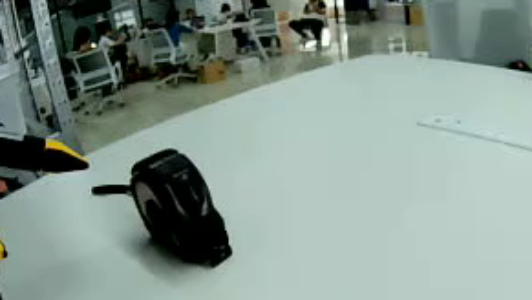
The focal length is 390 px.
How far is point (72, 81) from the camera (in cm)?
453.0
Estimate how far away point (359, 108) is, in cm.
63.5
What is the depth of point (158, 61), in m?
4.802
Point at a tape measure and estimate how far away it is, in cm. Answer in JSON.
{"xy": [178, 203], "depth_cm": 30.3}
